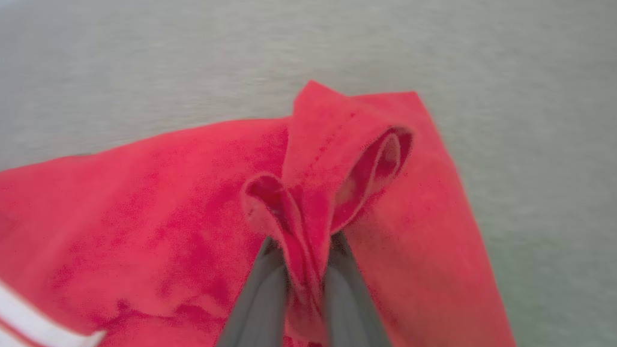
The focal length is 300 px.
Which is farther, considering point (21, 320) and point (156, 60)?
point (156, 60)

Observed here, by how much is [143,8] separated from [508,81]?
25.4 cm

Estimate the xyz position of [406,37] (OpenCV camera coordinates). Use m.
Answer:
(0.059, -0.081, 0.170)

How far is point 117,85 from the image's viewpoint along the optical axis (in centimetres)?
19.1

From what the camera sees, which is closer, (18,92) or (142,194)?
(142,194)

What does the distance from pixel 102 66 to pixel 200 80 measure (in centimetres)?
8.3

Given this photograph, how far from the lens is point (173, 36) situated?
0.198 m

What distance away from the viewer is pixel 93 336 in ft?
0.412

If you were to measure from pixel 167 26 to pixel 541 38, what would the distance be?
0.238 meters

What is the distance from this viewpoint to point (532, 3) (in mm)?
167

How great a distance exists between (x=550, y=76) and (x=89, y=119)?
27.6 cm

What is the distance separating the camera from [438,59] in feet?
0.536

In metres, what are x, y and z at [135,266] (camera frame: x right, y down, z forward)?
(-0.078, 0.042, 0.132)

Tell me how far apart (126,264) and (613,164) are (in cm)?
23.3

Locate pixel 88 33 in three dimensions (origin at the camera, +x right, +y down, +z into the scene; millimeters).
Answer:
(-172, -110, 216)

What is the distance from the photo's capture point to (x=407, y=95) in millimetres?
155

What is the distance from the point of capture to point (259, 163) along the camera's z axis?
0.135 m

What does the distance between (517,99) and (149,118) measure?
8.28 inches

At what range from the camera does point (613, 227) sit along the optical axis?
5.10 inches

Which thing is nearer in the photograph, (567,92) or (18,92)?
(567,92)

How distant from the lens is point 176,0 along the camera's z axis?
210 millimetres
